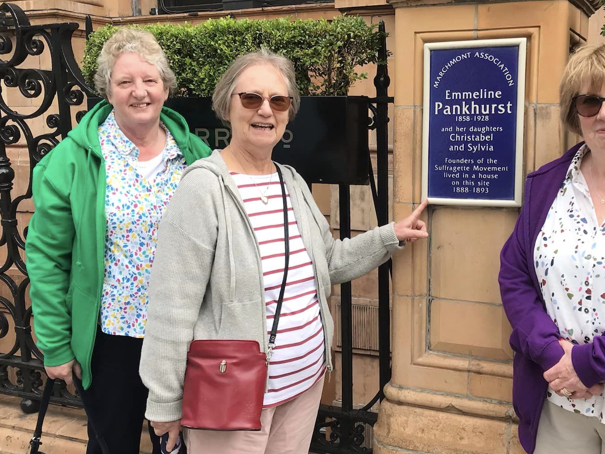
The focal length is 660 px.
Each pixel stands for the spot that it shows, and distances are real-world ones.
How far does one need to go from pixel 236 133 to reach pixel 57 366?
48.6 inches

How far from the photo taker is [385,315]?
127 inches

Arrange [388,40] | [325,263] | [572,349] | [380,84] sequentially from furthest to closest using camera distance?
[388,40] > [380,84] > [325,263] > [572,349]

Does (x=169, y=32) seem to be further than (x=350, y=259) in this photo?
Yes

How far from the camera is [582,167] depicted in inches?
84.7

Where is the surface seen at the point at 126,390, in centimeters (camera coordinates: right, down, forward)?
(-72, 68, 281)

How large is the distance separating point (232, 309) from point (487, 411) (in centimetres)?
121

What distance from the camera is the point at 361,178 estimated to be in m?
3.01

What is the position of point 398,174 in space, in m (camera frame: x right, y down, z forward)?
(0.40, -0.22, 2.74)

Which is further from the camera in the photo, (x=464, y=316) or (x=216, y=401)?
(x=464, y=316)

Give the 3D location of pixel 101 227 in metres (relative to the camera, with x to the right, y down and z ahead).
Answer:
(-0.76, 0.00, 2.59)

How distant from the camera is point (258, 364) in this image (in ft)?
7.24

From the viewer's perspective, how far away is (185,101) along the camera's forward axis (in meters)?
3.25

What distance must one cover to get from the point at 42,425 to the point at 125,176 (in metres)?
1.22

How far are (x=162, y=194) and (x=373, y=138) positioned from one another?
11.1ft

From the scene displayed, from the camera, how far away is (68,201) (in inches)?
104

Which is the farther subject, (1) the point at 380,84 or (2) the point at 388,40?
(2) the point at 388,40

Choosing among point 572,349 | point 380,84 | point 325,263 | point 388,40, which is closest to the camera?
point 572,349

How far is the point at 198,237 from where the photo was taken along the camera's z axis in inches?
86.2

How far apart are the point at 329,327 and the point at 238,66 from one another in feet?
3.36

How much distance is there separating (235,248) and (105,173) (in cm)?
73

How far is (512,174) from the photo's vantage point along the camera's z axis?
2.47 metres

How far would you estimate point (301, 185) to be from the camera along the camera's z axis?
8.41ft
